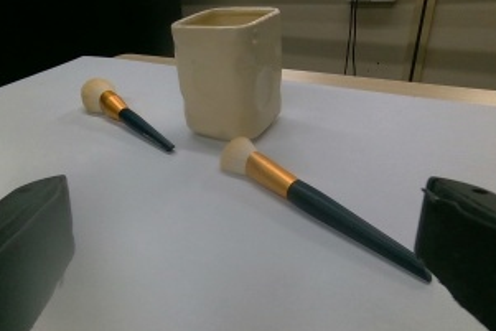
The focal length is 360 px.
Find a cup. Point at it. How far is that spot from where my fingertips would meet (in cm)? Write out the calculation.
Where the fingertips would meet: at (238, 191), depth: about 11.2 cm
Cup: at (226, 37), depth: about 28.4 cm
Ahead = object depth - fingertip depth = 28.4 - 11.2 = 17.2 cm
Right of the fingertips: about 0.5 cm
Down from the fingertips: about -11.0 cm
Straight-line distance = sqrt(ahead^2 + right^2 + down^2) = sqrt(17.2^2 + 0.5^2 + (-11.0)^2) = 20.4 cm
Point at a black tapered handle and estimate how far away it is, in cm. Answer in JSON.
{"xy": [312, 201], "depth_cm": 24.0}
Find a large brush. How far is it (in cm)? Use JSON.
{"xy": [243, 160], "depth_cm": 28.7}
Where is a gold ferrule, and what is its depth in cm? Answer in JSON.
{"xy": [266, 172], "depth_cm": 27.1}
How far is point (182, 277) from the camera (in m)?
0.214
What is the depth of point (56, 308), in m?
0.205
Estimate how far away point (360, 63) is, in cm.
145.0
